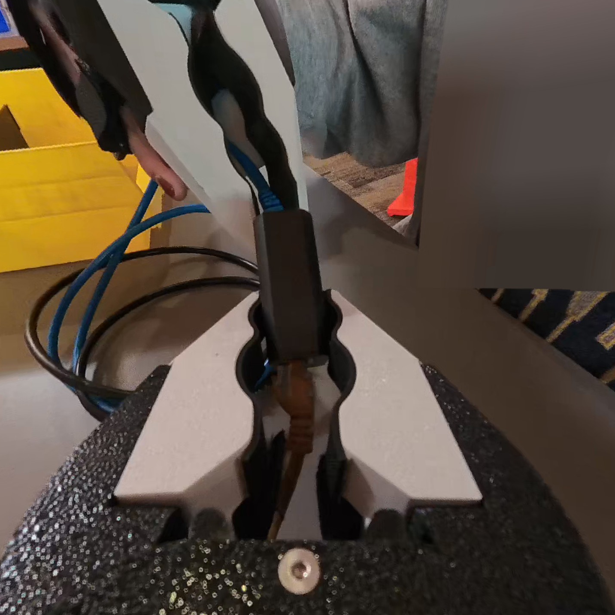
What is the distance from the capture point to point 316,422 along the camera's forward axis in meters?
0.205

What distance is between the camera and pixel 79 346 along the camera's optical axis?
226 mm

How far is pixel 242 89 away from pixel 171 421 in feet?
0.471

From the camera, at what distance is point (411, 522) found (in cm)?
6.2

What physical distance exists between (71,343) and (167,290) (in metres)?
0.078

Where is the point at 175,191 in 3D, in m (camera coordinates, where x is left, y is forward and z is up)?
(0.062, 0.163, 0.053)

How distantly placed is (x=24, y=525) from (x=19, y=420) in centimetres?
20.2

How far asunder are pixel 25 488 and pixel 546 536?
23.6 cm

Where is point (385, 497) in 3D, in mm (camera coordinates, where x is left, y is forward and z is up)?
(-14, 64, -36)

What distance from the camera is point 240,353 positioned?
0.097 metres

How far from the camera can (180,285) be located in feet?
0.925

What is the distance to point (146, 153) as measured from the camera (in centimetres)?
15.7

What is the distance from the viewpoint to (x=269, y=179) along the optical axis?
156 millimetres

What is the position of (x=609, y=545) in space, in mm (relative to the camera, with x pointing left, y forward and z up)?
(-143, 162, -114)

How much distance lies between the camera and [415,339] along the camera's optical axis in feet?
0.824

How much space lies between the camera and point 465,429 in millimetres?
76
